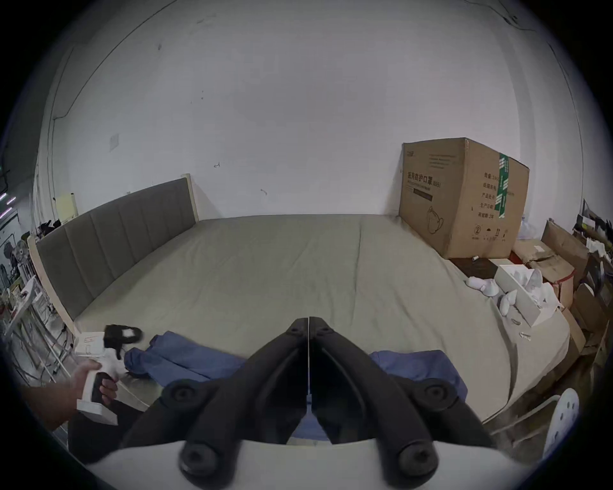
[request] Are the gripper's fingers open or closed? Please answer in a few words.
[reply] They appear closed, meeting at the tips.
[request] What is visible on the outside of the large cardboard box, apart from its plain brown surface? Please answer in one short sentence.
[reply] The box bears dark printed characters and symbols, along with a strip of green and white tape.
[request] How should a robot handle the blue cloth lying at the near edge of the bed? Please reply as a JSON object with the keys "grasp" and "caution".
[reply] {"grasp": "Pinch a fold or an edge of the fabric and lift it slowly.", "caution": "Avoid catching the bed covering beneath it."}
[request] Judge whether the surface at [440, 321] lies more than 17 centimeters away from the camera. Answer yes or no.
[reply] Yes
